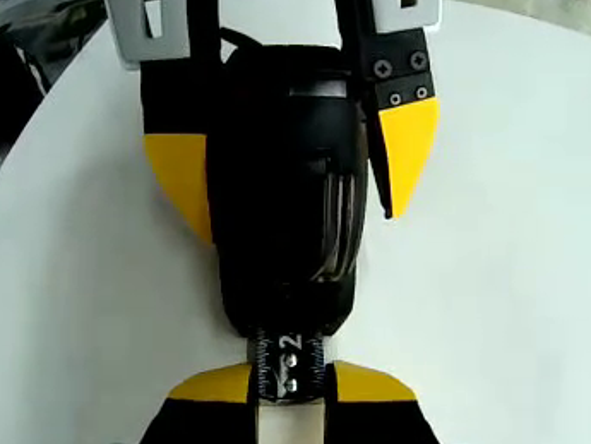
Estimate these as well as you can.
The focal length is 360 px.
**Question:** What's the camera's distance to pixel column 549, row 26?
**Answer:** Close to 0.367 meters.

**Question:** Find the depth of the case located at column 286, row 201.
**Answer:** About 0.103 meters from the camera.

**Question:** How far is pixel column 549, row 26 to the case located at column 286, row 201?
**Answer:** Around 0.522 meters.

